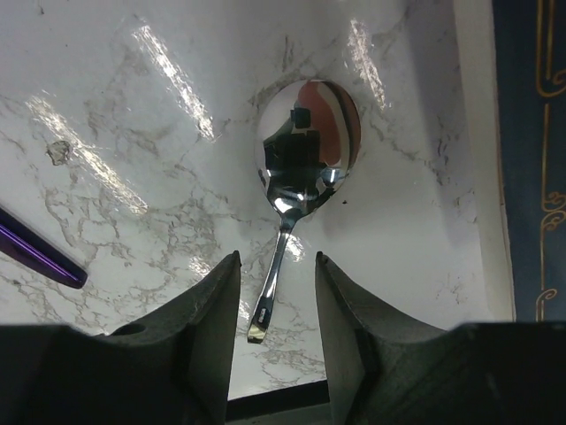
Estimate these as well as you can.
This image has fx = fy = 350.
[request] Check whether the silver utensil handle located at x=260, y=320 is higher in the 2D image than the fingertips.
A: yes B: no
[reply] B
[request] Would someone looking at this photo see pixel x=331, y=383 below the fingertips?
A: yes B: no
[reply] A
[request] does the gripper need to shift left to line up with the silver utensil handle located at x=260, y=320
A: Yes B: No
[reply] A
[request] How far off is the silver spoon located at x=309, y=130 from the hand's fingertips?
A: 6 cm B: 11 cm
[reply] A
